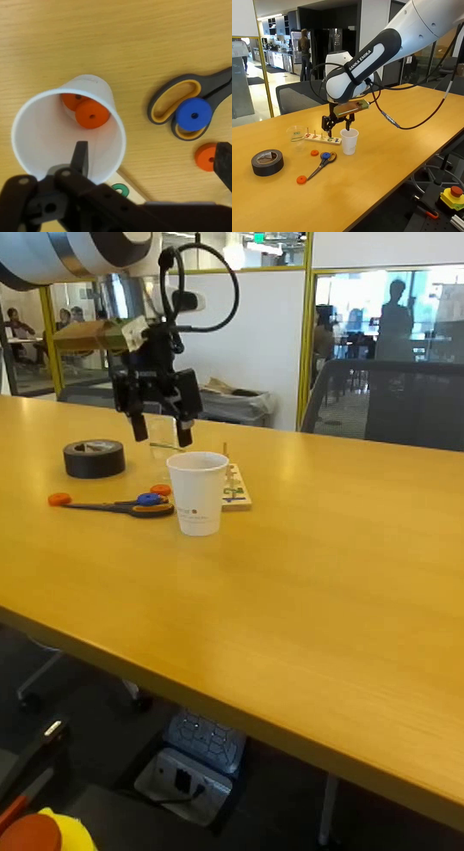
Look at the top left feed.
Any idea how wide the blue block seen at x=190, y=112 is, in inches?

Approximately 1.5 inches.

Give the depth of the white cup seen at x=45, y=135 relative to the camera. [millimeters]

Approximately 215 millimeters.

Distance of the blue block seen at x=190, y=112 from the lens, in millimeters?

Approximately 251 millimeters.

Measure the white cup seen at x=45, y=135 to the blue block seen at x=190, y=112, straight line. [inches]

Approximately 5.9 inches.

